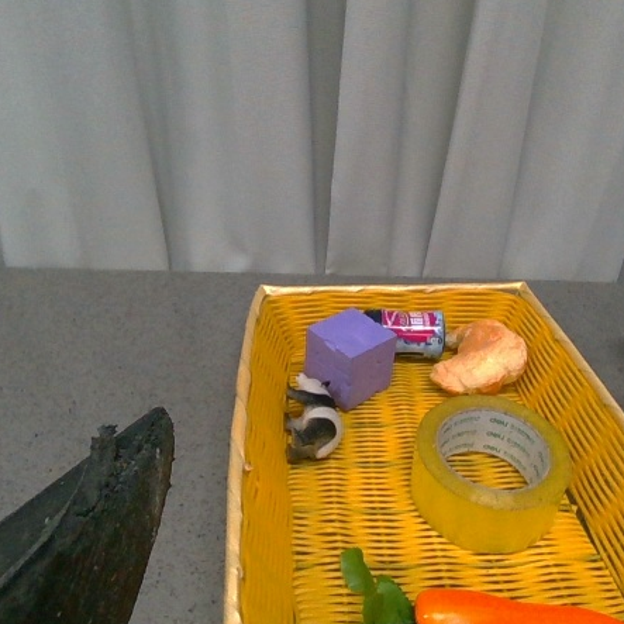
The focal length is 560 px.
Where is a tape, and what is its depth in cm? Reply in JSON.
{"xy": [485, 519], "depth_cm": 36.7}
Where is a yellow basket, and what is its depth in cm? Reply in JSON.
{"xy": [603, 558], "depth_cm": 38.7}
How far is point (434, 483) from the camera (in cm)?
38.1
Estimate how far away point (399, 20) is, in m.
0.554
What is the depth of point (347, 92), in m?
0.574
